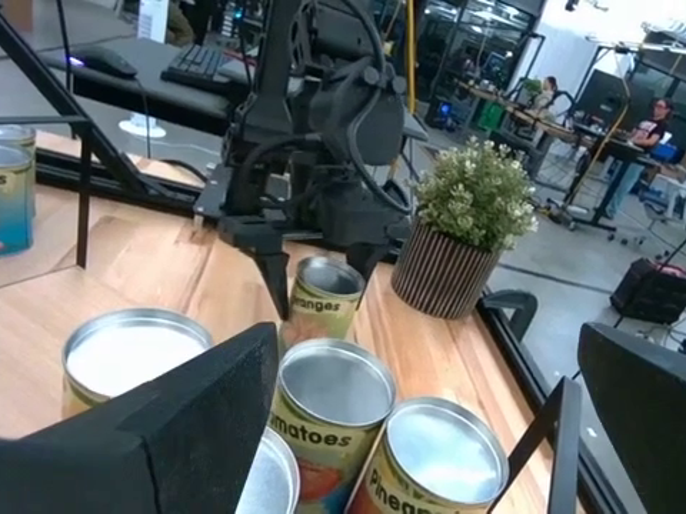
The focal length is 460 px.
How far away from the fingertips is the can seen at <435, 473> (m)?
0.141 metres
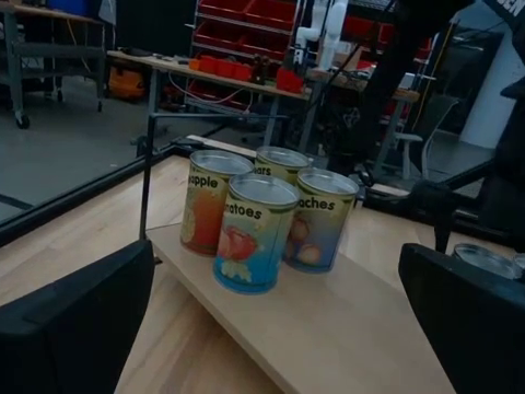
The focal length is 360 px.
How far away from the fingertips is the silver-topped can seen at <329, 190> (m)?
0.258 metres
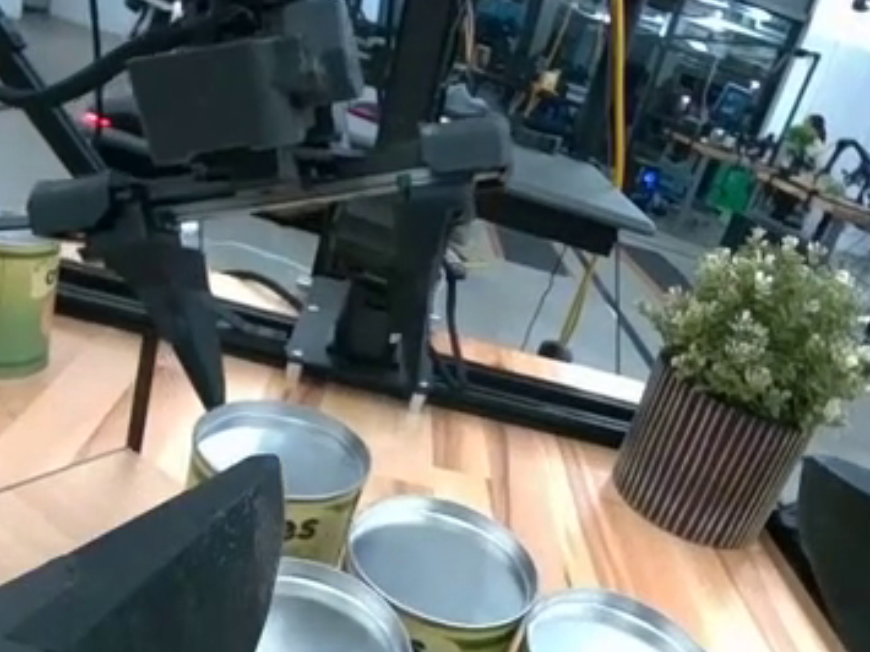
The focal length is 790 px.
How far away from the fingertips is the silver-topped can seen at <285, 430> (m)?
0.226 metres
